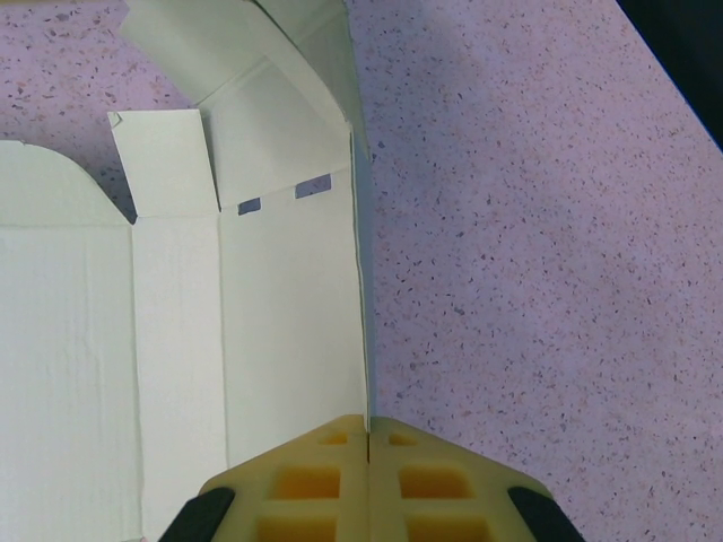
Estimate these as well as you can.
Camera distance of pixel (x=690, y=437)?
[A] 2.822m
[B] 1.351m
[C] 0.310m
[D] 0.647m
C
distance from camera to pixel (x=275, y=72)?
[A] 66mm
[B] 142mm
B
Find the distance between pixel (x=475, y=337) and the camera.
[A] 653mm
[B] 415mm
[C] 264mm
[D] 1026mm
C
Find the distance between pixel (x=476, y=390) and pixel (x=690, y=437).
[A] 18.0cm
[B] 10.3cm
A
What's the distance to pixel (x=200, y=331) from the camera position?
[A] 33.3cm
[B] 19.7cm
B
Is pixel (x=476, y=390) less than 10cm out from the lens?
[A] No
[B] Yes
A
